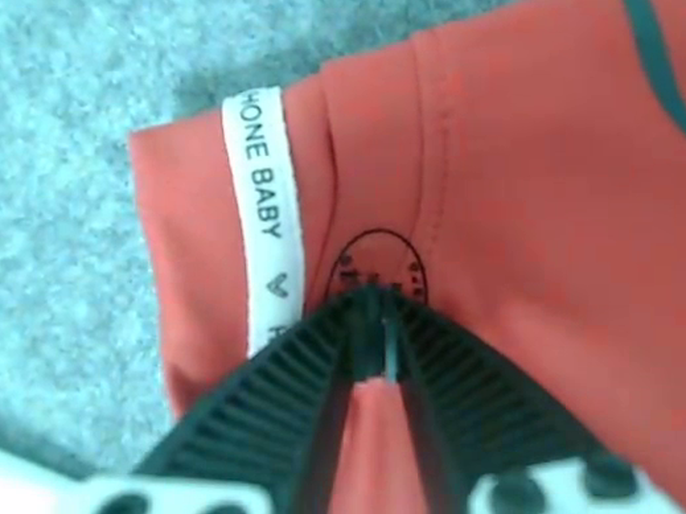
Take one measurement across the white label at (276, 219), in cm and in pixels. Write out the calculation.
Physical size ≈ 1.1 cm
Endpoints: (241, 223), (299, 217)
Apparent size = √((299 − 241)² + (223 − 217)²) = 58 px
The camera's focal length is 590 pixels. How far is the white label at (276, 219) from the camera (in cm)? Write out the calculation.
Depth = focal length × physical size ÷ apparent size = 590 × 1.1 ÷ 58 = 11.2 cm
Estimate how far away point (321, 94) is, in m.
0.111
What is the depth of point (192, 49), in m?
0.119
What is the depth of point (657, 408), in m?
0.121
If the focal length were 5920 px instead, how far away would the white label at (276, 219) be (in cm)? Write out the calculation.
Depth = focal length × physical size ÷ apparent size = 5920 × 1.1 ÷ 58 = 112.3 cm
